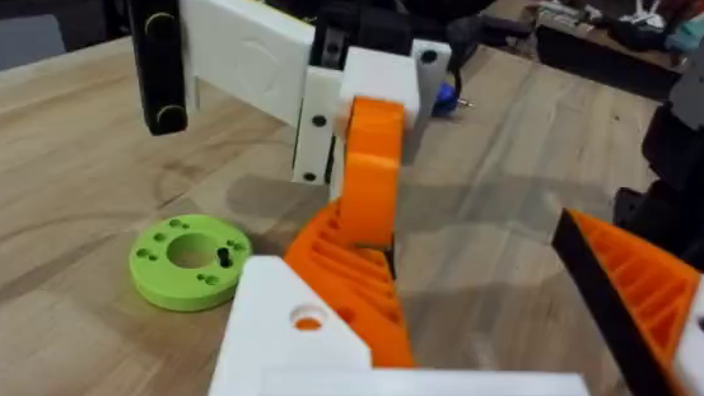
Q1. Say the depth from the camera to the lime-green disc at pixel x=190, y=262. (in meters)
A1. 0.361m.

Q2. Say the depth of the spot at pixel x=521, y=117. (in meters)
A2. 0.696m.

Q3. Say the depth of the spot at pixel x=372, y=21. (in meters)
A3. 0.221m.

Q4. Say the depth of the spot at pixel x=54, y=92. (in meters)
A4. 0.533m.

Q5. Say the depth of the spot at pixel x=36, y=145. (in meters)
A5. 0.450m.

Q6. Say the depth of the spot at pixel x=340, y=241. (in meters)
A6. 0.163m.

